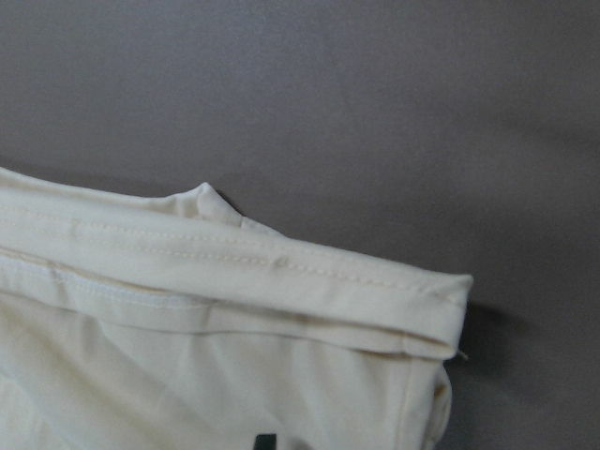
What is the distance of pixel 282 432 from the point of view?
0.16 m

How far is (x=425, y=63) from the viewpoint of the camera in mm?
145

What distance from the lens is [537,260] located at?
139 mm

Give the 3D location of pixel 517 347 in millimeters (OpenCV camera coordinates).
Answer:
(71, 41, 142)

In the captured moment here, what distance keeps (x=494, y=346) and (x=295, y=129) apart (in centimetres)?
10.3

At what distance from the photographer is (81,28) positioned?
190 mm

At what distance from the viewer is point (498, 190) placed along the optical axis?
140mm

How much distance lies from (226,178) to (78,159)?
0.248 feet

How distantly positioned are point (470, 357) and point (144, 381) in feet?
0.42

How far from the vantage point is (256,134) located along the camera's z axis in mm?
168

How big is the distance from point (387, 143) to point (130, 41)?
4.61 inches

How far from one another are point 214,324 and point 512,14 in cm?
15.0

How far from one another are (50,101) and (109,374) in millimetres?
127

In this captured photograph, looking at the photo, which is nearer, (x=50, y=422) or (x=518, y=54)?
(x=518, y=54)

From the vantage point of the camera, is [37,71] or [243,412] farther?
[37,71]

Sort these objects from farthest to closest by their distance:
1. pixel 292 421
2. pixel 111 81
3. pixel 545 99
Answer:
pixel 111 81
pixel 292 421
pixel 545 99

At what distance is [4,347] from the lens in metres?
0.20

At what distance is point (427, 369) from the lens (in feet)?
0.47

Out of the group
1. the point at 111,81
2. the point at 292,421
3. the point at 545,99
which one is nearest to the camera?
the point at 545,99

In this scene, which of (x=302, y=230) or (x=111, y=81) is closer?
(x=302, y=230)

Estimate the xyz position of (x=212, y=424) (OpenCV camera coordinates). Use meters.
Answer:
(-0.035, 0.080, 0.172)

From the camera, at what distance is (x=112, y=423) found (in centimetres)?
17.9

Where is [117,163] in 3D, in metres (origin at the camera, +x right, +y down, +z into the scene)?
(-0.080, -0.026, 0.189)
